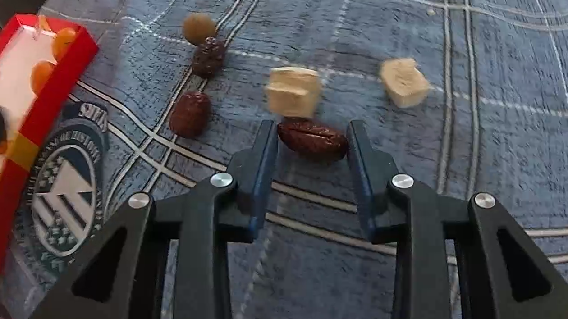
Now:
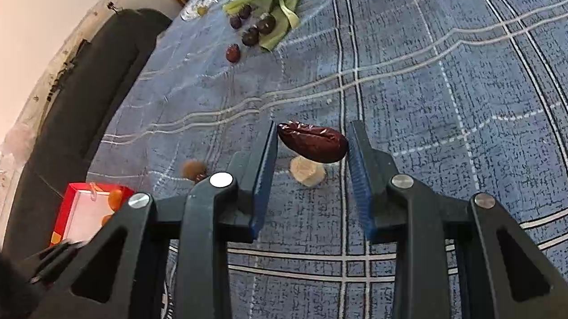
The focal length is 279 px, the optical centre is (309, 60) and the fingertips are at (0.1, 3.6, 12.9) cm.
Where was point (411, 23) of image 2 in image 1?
out of view
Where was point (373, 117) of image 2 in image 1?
[484, 53]
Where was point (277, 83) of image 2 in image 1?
out of view
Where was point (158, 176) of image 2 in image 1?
[136, 26]
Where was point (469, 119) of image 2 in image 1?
out of view
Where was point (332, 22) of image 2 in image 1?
out of view
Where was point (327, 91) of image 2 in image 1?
[427, 1]
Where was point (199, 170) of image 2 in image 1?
[206, 33]
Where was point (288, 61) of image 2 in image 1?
out of view
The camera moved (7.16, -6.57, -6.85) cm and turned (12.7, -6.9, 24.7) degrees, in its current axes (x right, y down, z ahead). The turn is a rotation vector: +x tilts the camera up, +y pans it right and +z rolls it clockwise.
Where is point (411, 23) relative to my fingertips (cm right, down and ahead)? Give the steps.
In image 1: out of view, so can't triangulate
Depth by eye ≈ 24.7 cm
Right of the camera ≈ 9.5 cm
Down from the camera ≈ -3.5 cm
Offset = (right, down, depth) − fingertips = (9.5, -3.5, 24.7) − (0.1, 3.6, 12.9) = (9.4, -7.1, 11.8) cm
Between the fingers? no
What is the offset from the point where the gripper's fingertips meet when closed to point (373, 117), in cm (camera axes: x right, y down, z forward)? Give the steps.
In image 1: (484, 53)
Lens distortion: too large to triangulate
Depth by eye ≈ 20.4 cm
Right of the camera ≈ 4.8 cm
Down from the camera ≈ 4.4 cm
Offset = (right, down, depth) − fingertips = (4.8, 4.4, 20.4) − (0.1, 3.6, 12.9) = (4.7, 0.8, 7.5) cm
Between the fingers? no
